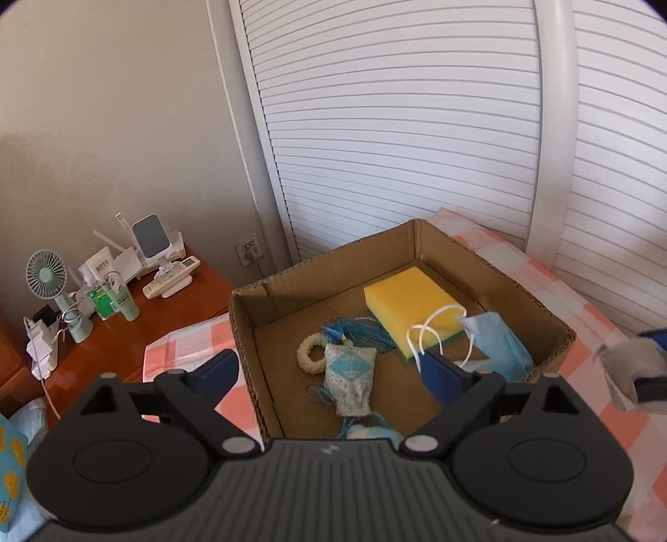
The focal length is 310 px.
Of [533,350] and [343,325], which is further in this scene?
[343,325]

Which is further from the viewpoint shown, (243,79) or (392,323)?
(243,79)

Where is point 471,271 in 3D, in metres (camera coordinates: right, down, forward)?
(0.154, -0.009, 0.315)

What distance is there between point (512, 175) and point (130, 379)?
691 mm

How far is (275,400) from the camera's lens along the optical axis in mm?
280

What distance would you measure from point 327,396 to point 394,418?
65 millimetres

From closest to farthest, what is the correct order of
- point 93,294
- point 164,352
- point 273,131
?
point 164,352 → point 93,294 → point 273,131

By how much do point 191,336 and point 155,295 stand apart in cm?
23.4

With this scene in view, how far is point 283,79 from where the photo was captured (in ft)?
2.094

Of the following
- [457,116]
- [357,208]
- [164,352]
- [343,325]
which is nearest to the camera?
[343,325]

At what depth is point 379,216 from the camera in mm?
679

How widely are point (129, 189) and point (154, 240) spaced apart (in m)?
0.257

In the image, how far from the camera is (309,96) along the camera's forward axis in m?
0.616

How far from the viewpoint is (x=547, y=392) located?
0.071m

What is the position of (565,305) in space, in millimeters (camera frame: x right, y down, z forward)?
(294, 32, 306)

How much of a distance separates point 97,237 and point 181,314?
40.0 cm

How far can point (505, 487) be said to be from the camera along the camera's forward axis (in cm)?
4.0

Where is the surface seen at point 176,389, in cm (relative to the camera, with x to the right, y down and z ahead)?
(-4.6, 3.2, 8.1)

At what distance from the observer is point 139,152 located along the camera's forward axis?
0.643 meters

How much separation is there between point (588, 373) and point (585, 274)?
190 millimetres

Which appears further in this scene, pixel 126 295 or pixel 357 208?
pixel 357 208

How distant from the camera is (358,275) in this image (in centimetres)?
38.6

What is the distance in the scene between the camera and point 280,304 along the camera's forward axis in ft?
1.185
